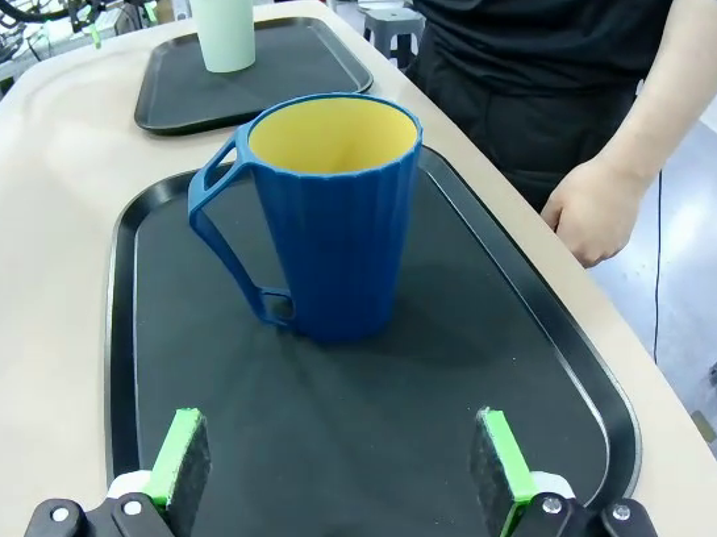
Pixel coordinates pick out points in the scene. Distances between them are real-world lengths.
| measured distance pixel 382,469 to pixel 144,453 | 12.3 cm |
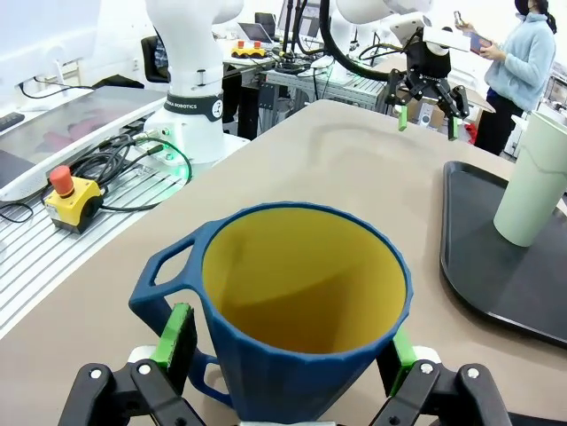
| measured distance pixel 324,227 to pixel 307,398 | 6.7 cm |
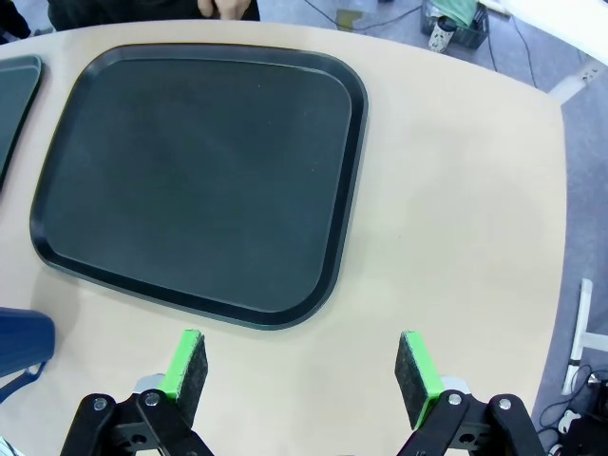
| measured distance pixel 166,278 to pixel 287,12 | 142.8 cm |
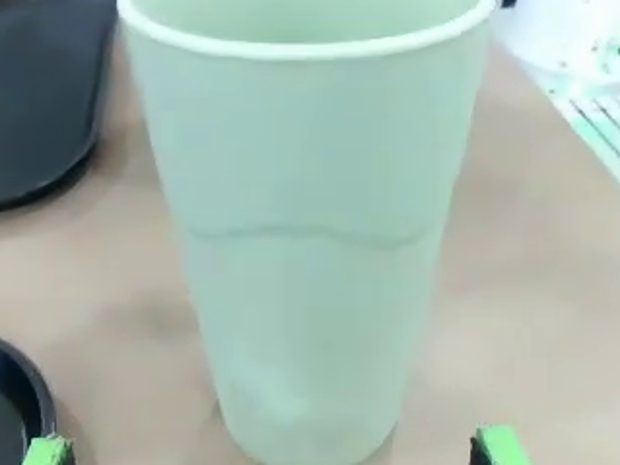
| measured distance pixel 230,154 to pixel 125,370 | 15.2 cm |
